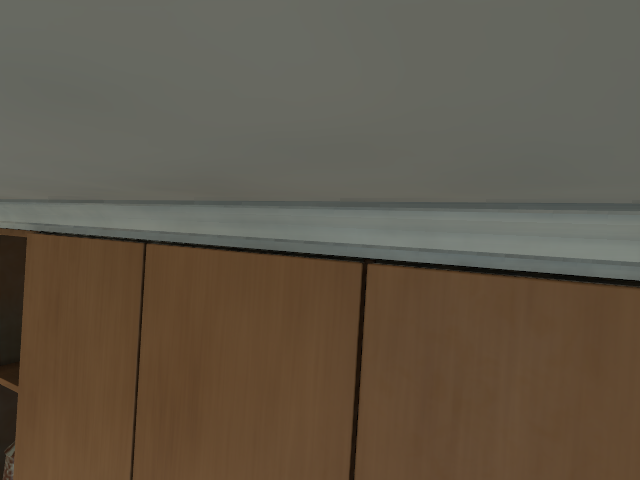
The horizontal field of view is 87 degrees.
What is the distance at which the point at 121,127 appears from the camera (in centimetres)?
14.4

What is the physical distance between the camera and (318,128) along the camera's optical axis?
13.0 centimetres

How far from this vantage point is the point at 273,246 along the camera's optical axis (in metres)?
0.460

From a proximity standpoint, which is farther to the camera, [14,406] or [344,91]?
[14,406]

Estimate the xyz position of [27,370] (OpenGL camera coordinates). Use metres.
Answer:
(-0.622, -0.277, -0.713)

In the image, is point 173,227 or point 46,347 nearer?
point 173,227

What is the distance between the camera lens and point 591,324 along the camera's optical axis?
299 millimetres

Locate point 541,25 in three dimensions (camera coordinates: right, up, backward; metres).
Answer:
(0.042, 0.040, -0.063)

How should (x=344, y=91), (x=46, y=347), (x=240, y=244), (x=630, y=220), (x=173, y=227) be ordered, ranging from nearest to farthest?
(x=344, y=91)
(x=630, y=220)
(x=240, y=244)
(x=173, y=227)
(x=46, y=347)

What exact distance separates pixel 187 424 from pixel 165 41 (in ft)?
1.858

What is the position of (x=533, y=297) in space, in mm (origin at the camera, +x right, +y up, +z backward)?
(203, -55, -319)

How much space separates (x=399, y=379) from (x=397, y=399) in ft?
0.074

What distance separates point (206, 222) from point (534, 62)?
0.471 metres

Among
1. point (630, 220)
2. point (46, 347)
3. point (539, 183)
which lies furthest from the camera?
point (46, 347)

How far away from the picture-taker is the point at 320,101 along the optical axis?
0.104m

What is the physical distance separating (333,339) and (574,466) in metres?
0.252

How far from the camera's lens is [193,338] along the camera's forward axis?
1.666ft

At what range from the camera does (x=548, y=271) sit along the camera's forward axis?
322 mm

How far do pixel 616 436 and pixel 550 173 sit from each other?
0.269 m

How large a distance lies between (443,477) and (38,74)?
0.443 metres

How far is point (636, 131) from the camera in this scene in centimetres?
11.3

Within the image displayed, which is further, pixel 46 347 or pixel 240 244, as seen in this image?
pixel 46 347

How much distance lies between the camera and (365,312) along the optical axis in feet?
1.283
